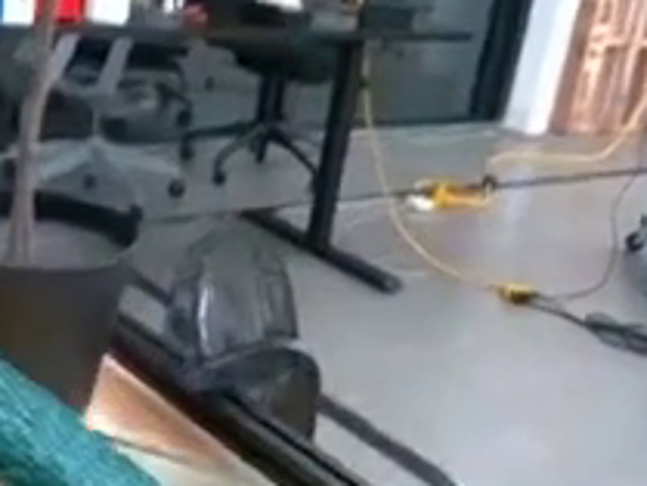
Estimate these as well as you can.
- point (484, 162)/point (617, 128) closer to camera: point (484, 162)
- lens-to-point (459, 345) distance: 3.08 m
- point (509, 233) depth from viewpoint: 4.12 m
